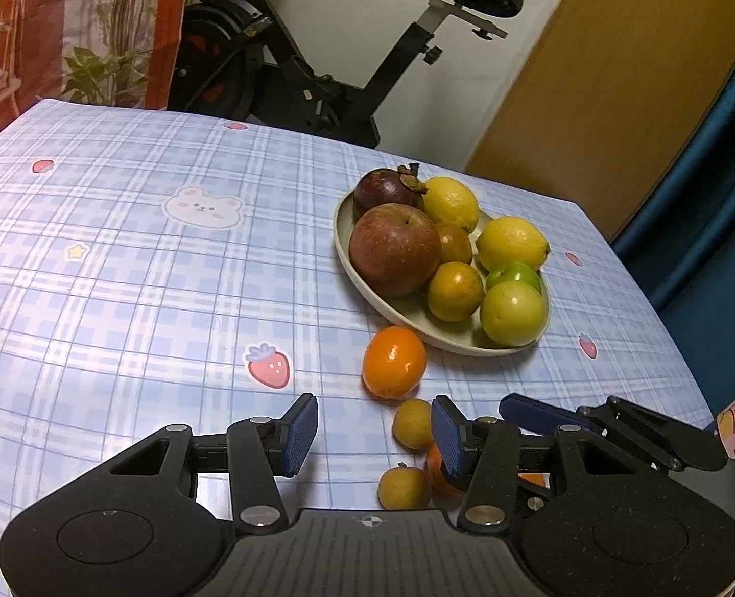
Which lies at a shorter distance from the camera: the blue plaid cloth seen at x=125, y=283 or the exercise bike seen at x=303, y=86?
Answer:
The blue plaid cloth
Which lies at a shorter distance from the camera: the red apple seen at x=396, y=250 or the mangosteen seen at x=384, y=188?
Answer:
The red apple
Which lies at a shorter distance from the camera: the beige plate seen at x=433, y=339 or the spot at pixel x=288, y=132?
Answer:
The beige plate seen at x=433, y=339
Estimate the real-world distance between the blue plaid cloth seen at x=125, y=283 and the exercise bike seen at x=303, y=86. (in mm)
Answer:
691 mm
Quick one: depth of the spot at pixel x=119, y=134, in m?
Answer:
0.305 m
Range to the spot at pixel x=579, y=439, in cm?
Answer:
8.3 cm
